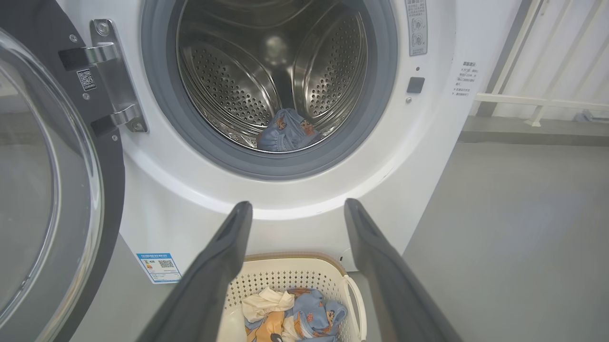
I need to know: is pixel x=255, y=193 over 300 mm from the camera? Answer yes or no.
Yes.

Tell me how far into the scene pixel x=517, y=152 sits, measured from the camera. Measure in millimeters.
It's 1134 mm away.

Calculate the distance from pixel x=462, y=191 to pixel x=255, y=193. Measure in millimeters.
Roughly 809 mm in a straight line.

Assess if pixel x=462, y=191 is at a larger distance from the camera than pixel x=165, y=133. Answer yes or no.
Yes.

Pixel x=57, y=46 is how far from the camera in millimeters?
It's 194 mm away.

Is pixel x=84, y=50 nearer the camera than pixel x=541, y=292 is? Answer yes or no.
Yes.

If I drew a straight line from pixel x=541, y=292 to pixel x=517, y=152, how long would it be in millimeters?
Looks like 872 mm.

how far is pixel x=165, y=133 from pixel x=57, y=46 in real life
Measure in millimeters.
Looks like 149 mm.

